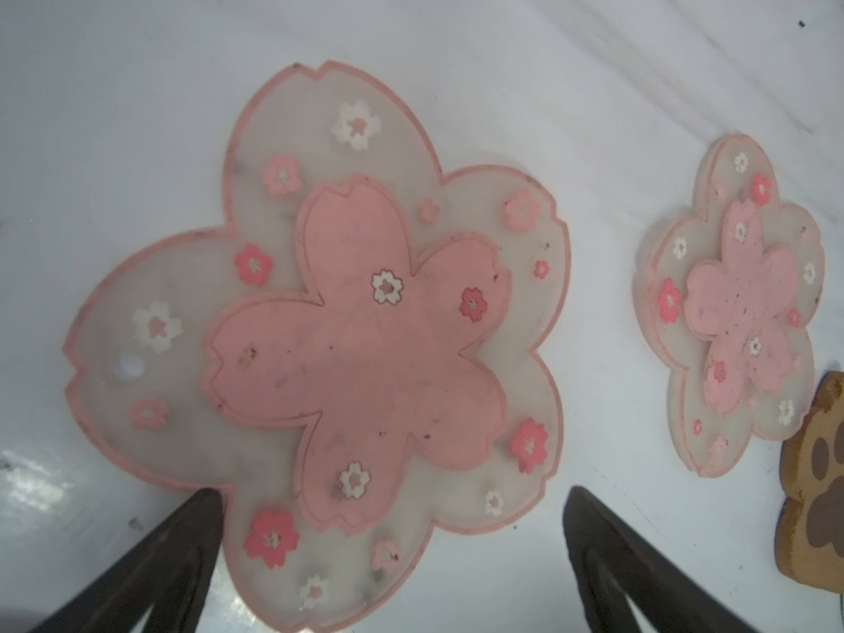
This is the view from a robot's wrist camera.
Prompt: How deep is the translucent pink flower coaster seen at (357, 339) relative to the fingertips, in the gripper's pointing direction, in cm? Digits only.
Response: 3.2

